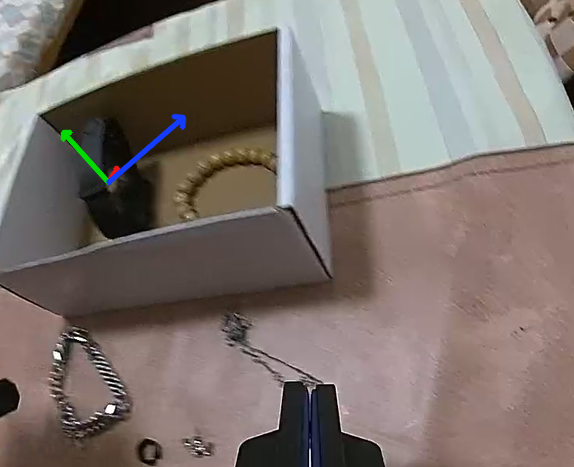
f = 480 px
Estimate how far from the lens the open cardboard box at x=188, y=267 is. 8.8 inches.
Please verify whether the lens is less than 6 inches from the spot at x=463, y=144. No.
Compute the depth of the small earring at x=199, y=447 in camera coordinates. 8.5 inches.
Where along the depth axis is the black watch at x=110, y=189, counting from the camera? 10.4 inches.
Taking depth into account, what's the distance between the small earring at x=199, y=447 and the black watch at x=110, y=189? 5.9 inches.
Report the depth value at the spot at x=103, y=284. 9.3 inches.
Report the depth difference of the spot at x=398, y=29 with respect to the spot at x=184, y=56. 2.1 inches.
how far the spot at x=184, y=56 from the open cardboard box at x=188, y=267 4.8 inches.
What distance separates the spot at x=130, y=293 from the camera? 9.8 inches.
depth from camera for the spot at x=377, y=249 9.4 inches.
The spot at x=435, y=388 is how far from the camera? 7.7 inches.
